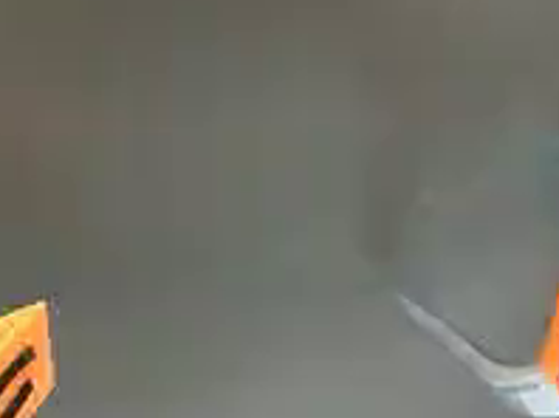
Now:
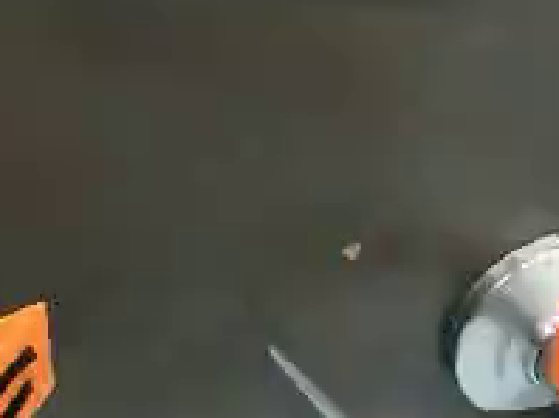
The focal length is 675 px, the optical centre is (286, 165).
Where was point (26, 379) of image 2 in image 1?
on the gripper
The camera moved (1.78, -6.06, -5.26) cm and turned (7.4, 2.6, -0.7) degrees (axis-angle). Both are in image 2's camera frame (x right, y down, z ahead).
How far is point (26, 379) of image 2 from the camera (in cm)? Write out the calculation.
In image 1: it moves with the camera, so can't triangulate
Depth: about 17.8 cm
